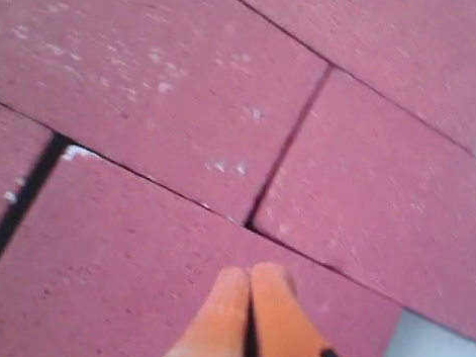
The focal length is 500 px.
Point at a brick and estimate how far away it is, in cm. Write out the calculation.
Pixel: (372, 195)
Opposite edges: (382, 293), (460, 148)
Size in pixels = √((460 - 382)² + (293 - 148)²) = 165 px
Real size ≈ 11.0 cm
Distance = focal length × real size / size in pixels = 500 × 11.0 / 165 = 33.3 cm
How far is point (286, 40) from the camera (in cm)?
29.9
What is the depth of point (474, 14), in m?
0.34
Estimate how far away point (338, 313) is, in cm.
31.0
